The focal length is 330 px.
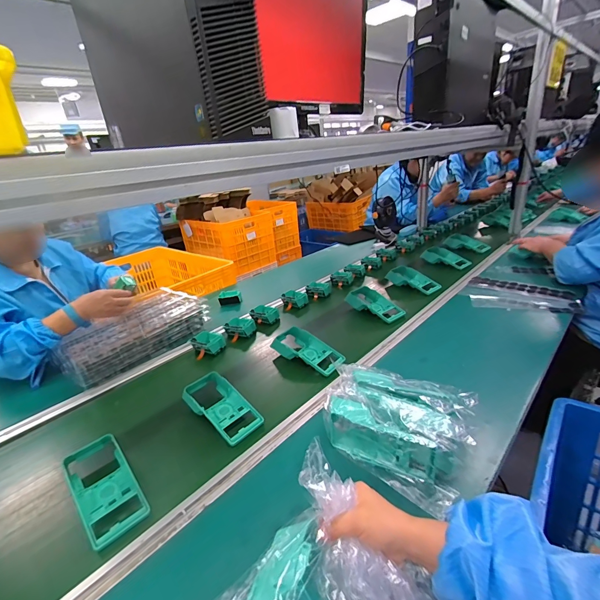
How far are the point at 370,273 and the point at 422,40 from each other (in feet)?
2.581

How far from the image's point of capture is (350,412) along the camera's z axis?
1.780ft

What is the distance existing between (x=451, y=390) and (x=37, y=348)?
3.101 ft

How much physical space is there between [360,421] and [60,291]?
39.66 inches

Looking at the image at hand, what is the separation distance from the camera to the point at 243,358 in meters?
0.951

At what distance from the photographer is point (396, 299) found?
119.0cm

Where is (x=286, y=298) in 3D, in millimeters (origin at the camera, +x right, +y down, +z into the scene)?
(-46, -4, 1131)

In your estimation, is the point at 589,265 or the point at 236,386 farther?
the point at 589,265

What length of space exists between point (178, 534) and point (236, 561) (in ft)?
0.296

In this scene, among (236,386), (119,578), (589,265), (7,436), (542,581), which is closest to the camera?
(542,581)

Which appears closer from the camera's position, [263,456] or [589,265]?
[263,456]

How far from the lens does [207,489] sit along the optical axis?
529mm

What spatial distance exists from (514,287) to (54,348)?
139.5cm

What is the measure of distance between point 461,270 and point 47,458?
4.653ft

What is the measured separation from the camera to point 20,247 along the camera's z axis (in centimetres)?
92.6

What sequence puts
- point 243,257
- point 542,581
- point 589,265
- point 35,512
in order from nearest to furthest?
1. point 542,581
2. point 35,512
3. point 589,265
4. point 243,257

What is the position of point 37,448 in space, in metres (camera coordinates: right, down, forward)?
(-0.536, 0.304, 0.681)

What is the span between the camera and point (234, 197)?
2699mm

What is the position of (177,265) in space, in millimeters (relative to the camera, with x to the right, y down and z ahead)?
(-648, -184, 1757)

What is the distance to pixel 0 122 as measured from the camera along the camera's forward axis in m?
0.295

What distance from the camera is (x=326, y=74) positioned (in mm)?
1061

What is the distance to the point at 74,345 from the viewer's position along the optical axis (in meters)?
0.870

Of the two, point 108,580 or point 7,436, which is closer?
point 108,580
